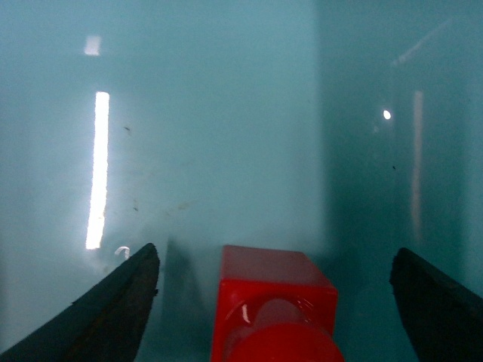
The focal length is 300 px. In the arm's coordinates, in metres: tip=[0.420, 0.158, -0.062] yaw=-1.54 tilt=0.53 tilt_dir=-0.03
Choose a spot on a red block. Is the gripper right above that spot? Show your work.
Red block: pixel (272, 301)
Spot straight below the gripper: (272, 257)
Offset right in the image ≈ -0.002 m
Offset up in the image ≈ -0.006 m
Image right, in the arm's axes = (cos(yaw), sin(yaw)) = (cos(-1.54), sin(-1.54)) = (0.031, -1.000)
Image up, in the arm's axes = (-sin(yaw), cos(yaw)) = (1.000, 0.031)
Move = offset right × image right + offset up × image up = -0.002 × (0.031, -1.000) + (-0.006) × (1.000, 0.031) = (-0.006, 0.002) m
Goal = tip + move = (0.420, 0.158) + (-0.006, 0.002) = (0.414, 0.160) m
Distance to move = √((-0.006)² + 0.002²) = 0.006 m
Lined up (within 0.02 m)? 0.006 < 0.02, so yes
